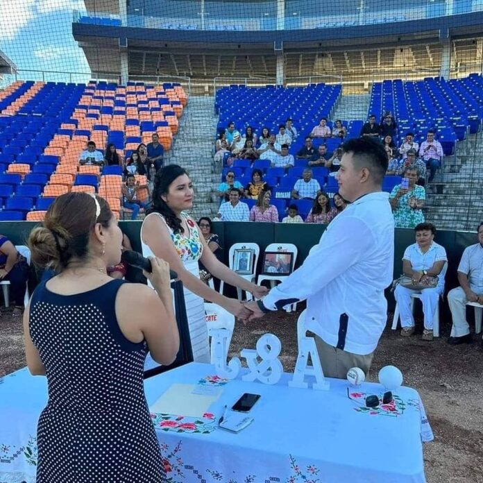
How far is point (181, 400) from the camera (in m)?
1.71
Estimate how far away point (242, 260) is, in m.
6.23
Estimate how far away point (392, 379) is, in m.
1.78
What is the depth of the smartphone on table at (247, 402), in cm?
167.9
